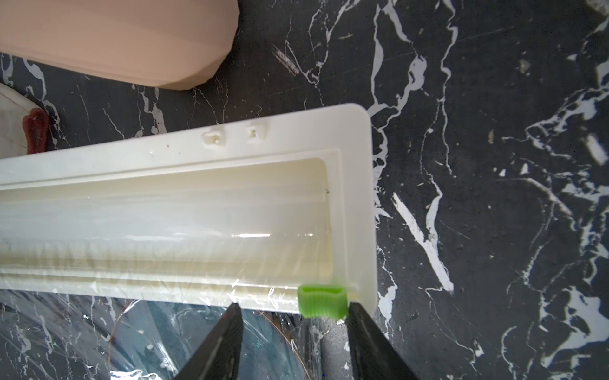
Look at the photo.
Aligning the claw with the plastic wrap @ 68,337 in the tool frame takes 28.9cm to the left and 18.5cm down.
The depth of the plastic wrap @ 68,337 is 27.0cm.
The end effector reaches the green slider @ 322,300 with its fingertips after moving 1.1cm to the right, 0.8cm up and 0.1cm forward.
